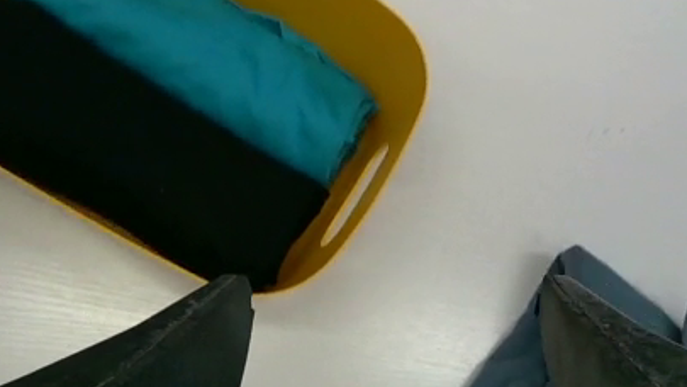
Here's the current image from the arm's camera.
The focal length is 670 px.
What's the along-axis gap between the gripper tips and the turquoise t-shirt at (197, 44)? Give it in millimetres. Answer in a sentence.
The axial distance from the jaws to the turquoise t-shirt at (197, 44) is 288 millimeters.

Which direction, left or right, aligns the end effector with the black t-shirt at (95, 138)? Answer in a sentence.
Relative to my fingers, the black t-shirt at (95, 138) is on my left.

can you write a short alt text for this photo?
folded cloth items sit in a yellow basket on a pale surface, with more dark fabric by the gripper.

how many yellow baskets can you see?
just one

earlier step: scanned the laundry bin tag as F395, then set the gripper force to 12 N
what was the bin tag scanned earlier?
F395

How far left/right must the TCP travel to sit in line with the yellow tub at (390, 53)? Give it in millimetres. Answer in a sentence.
In the left-right direction, the yellow tub at (390, 53) is displaced from the claw by 13 millimeters left.

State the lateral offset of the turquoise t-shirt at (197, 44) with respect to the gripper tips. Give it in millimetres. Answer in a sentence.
The side offset from the fingertips to the turquoise t-shirt at (197, 44) works out to 143 millimeters left.

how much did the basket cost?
i can't tell what it cost from a photo.

